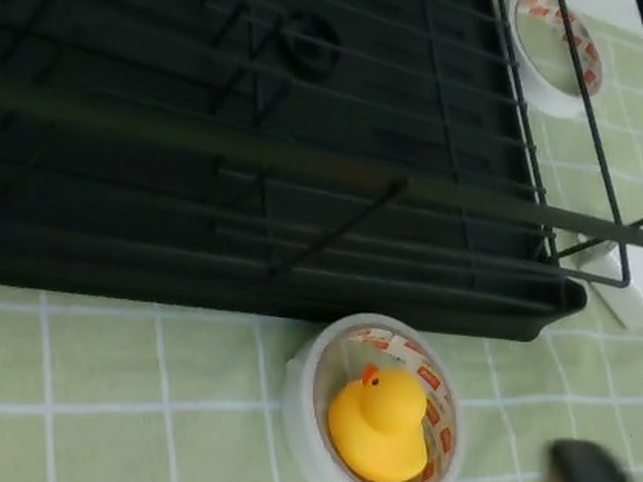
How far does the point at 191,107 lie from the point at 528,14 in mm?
288

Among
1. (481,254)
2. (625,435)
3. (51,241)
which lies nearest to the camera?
(51,241)

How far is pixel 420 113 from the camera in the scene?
21.53 inches

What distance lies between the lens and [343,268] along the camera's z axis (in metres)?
0.46

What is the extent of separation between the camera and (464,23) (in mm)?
602

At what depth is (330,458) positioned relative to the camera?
40.3cm

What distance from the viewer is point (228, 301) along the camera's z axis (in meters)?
0.42

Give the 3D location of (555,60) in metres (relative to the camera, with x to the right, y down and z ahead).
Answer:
(0.164, -0.126, 0.657)

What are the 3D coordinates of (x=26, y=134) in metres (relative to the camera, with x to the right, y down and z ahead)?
(-0.120, -0.043, 0.388)

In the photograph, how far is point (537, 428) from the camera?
51.6cm

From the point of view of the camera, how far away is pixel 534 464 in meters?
0.50

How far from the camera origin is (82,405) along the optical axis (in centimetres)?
37.6

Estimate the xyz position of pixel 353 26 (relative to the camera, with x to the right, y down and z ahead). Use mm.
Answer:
(19, -124, 546)

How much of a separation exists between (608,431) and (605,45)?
0.34 meters

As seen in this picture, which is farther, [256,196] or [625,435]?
[625,435]

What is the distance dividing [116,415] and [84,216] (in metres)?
0.08

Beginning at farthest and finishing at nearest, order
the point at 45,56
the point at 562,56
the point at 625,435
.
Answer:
1. the point at 562,56
2. the point at 625,435
3. the point at 45,56

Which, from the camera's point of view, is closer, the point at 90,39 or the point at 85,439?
the point at 85,439

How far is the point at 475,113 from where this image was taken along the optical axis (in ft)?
1.89

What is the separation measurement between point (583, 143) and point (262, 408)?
35.8cm

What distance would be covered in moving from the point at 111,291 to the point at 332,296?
106 mm

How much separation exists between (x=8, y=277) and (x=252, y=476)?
13.3 cm

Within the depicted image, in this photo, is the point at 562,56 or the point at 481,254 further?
the point at 562,56
